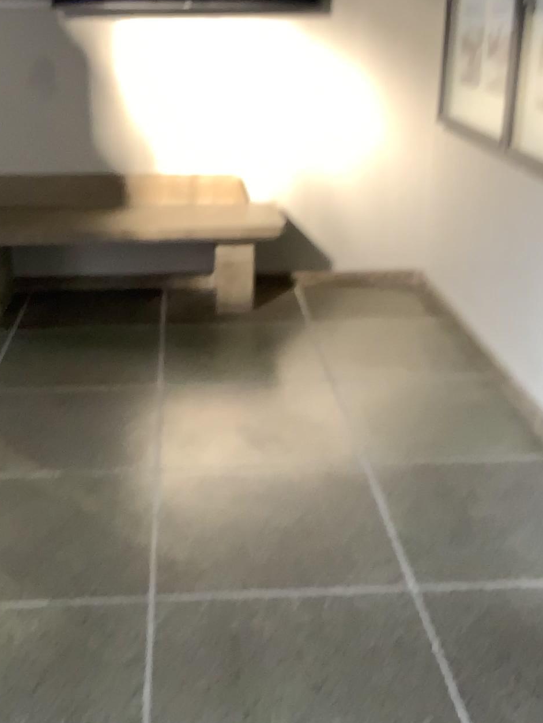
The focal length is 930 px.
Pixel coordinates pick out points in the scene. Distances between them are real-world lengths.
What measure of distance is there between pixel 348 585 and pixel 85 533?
789 millimetres

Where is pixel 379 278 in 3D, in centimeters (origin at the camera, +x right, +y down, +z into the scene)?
(57, -44, 499)

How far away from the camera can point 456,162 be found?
423 cm

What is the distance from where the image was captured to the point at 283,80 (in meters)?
4.55

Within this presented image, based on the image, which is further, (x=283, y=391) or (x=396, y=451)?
(x=283, y=391)

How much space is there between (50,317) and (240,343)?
98cm

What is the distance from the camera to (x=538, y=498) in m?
2.94

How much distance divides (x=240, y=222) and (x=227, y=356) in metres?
0.76

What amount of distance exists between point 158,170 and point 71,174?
435 millimetres

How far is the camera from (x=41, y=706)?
2089 mm

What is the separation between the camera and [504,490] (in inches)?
118

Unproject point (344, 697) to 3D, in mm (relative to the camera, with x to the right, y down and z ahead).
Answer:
(164, 759, 2136)

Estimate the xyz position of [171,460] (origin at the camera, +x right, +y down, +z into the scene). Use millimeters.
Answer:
(-339, 334, 3153)

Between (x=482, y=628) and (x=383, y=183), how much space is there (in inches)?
114

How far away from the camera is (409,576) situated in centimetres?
256

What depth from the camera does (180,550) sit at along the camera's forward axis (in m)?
2.66

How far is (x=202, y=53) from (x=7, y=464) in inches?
92.8

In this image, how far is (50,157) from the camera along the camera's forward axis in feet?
15.0

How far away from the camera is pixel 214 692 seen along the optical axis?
7.01 ft
